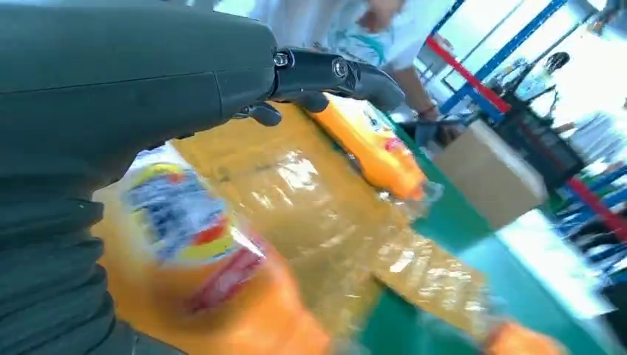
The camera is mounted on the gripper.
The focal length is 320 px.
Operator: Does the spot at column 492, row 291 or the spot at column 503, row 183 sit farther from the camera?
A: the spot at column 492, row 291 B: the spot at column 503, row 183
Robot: B
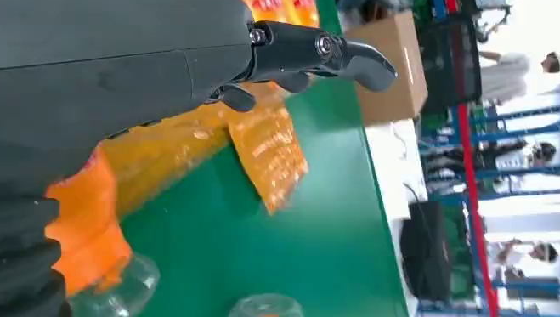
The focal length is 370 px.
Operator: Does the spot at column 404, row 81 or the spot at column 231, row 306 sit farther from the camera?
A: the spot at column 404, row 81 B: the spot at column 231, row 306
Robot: A
